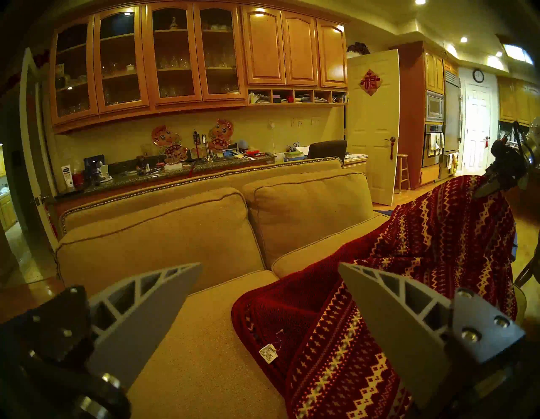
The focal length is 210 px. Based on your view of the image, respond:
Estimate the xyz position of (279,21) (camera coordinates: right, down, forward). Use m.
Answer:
(0.097, -1.882, 1.764)

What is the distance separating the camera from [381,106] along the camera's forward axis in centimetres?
239.4

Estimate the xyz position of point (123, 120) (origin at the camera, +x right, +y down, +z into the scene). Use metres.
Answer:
(-1.328, -0.810, 1.656)

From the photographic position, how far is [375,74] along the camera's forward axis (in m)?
2.309

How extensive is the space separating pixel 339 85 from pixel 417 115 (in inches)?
61.04

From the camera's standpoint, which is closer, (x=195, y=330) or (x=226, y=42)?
(x=195, y=330)

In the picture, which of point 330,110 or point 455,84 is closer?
point 330,110

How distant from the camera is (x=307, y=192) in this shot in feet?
2.735

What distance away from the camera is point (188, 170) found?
1.484 m

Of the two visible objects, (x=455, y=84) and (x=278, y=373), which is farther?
(x=455, y=84)

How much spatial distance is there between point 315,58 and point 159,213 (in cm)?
235.6

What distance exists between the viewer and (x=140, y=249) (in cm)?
56.7

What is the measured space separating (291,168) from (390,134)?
2.132m

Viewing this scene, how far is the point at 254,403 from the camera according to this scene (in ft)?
0.960

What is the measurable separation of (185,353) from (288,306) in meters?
0.237

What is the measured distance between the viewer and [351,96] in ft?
8.638

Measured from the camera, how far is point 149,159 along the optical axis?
185.7 cm
